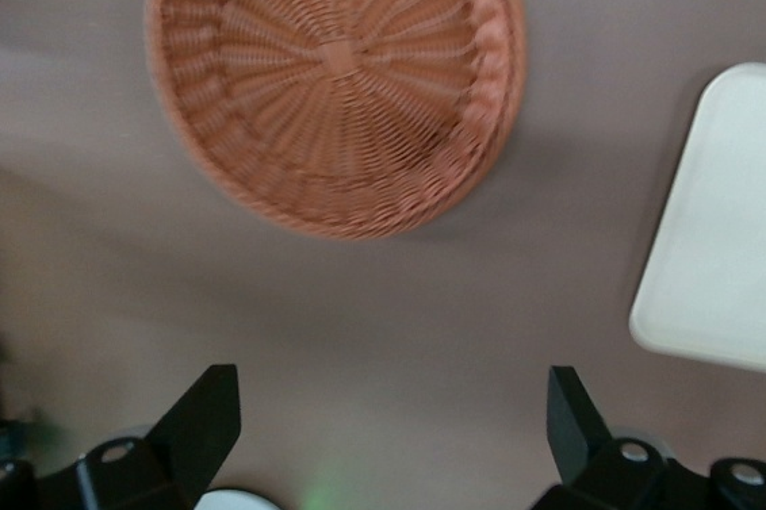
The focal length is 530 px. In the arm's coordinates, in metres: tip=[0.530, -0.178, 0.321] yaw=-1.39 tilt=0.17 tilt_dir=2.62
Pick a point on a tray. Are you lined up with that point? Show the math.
Tray: at (757, 238)
Going straight down, the gripper lands at: (457, 170)
Offset right in the image ≈ 0.263 m
Offset up in the image ≈ -0.072 m
Image right, in the arm's axes = (cos(yaw), sin(yaw)) = (cos(-1.39), sin(-1.39)) = (0.180, -0.984)
Image up, in the arm's axes = (-sin(yaw), cos(yaw)) = (0.984, 0.180)
Move = offset right × image right + offset up × image up = 0.263 × (0.180, -0.984) + (-0.072) × (0.984, 0.180) = (-0.024, -0.272) m
Goal = tip + move = (0.530, -0.178) + (-0.024, -0.272) = (0.506, -0.450) m
Length of the move = √((-0.024)² + (-0.272)²) = 0.273 m
Lined up (within 0.02 m)? 0.273 ≥ 0.02, so no
